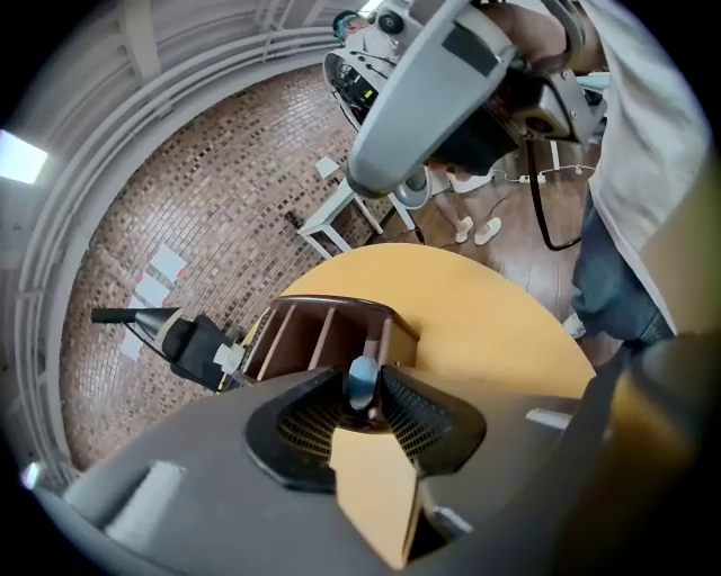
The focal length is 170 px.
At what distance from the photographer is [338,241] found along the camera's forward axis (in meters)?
1.296

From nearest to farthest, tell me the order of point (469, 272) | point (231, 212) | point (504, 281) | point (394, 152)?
point (394, 152) < point (504, 281) < point (469, 272) < point (231, 212)

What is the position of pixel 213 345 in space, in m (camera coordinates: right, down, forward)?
(-1.136, 0.465, 1.030)

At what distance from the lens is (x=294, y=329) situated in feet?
0.594

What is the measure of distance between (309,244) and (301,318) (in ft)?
5.512

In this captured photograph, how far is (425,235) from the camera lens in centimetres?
160.8

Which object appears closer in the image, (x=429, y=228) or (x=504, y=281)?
(x=504, y=281)

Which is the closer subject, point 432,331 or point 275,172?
point 432,331

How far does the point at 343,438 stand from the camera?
15.5 cm

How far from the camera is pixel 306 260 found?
173.8 cm

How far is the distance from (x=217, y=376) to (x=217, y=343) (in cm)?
26.4

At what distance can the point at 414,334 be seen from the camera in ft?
0.573

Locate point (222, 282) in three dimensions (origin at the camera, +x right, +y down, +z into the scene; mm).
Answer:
(-1242, -28, 1283)

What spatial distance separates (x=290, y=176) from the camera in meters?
1.483

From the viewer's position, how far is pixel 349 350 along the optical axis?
0.165 m

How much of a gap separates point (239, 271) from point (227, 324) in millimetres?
518

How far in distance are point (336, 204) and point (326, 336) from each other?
130.9cm
